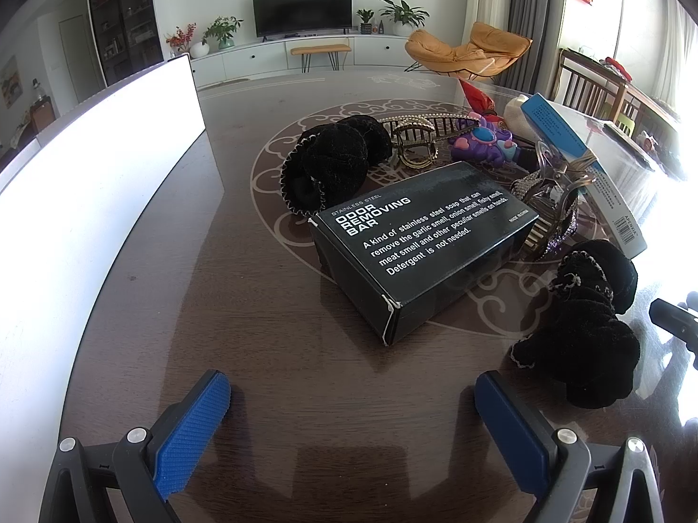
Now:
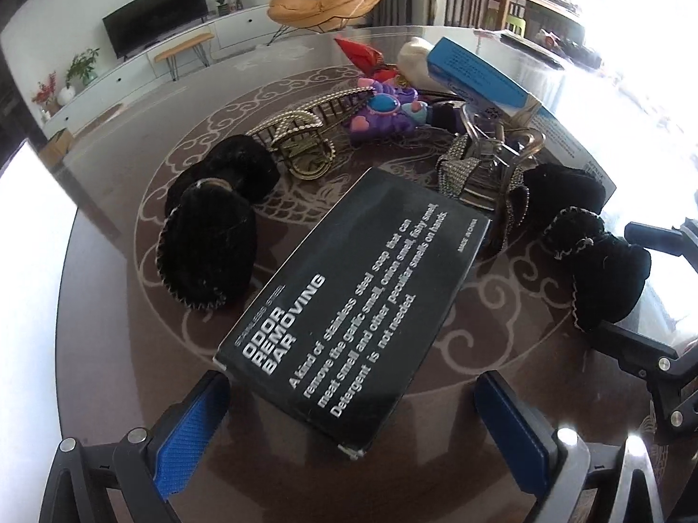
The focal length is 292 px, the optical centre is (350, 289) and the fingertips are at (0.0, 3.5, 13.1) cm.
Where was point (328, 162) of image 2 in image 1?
[430, 160]
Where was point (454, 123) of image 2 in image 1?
[533, 165]
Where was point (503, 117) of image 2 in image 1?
[566, 161]
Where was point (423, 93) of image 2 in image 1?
[517, 138]
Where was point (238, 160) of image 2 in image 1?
[368, 127]
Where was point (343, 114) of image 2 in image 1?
[451, 132]
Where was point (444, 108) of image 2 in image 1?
[529, 152]
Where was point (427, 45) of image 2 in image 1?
[526, 99]
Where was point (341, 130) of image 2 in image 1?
[447, 146]
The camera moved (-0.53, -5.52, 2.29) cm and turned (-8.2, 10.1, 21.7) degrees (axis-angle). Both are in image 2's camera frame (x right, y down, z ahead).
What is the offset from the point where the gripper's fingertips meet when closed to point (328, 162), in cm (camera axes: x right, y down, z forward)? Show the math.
Same point in image 1: (430, 160)
Lens distortion: too large to triangulate
Depth ≈ 15.6 cm
Right of the camera ≈ -1.2 cm
Down from the camera ≈ -7.3 cm
Offset = (right, down, depth) - fingertips = (-1.2, -7.3, 15.6) - (0.0, 3.5, 13.1) = (-1.2, -10.8, 2.5) cm
If I closed now, would that point be between the fingertips? no
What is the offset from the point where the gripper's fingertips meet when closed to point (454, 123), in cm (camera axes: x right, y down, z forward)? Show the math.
Same point in image 1: (533, 165)
Lens distortion: too large to triangulate
Depth ≈ 15.2 cm
Right of the camera ≈ 6.5 cm
Down from the camera ≈ -10.3 cm
Offset = (right, down, depth) - fingertips = (6.5, -10.3, 15.2) - (0.0, 3.5, 13.1) = (6.5, -13.8, 2.1) cm
If I closed now, would that point be between the fingertips? no
